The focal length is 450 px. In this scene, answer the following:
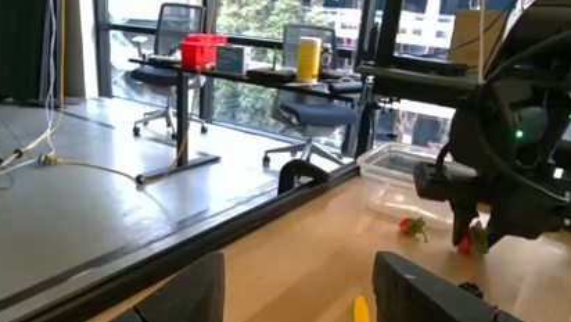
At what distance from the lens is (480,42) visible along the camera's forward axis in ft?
3.81

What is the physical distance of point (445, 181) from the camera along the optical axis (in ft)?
1.64

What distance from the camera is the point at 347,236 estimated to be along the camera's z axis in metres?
0.56

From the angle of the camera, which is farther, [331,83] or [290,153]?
[290,153]

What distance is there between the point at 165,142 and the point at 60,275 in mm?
2061

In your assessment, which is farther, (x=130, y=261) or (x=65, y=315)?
(x=130, y=261)

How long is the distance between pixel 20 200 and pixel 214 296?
2825mm

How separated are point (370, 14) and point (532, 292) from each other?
299.9cm

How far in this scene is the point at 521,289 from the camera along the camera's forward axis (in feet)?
1.59

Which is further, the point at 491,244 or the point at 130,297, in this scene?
the point at 491,244

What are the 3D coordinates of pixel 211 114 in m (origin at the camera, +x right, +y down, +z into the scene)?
(-0.723, -0.442, 4.350)

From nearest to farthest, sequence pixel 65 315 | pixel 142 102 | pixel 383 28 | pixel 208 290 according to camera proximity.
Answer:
pixel 208 290 < pixel 65 315 < pixel 383 28 < pixel 142 102

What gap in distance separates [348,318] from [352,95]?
70.08 inches

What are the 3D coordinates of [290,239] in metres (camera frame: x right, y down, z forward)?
(0.005, 0.095, 0.539)

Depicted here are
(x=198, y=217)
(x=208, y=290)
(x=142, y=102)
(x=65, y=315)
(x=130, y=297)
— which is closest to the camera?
(x=208, y=290)

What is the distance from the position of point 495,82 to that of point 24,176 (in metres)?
3.04

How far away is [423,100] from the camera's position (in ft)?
3.69

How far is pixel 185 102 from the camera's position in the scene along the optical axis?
10.184ft

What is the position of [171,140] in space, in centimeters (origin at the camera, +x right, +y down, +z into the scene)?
(-98.6, -16.9, 382.5)

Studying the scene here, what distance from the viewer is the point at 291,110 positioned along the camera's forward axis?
3058mm

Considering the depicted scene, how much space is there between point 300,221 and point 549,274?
299 mm

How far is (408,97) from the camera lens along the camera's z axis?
45.27 inches

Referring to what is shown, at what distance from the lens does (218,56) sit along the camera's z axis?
8.189ft
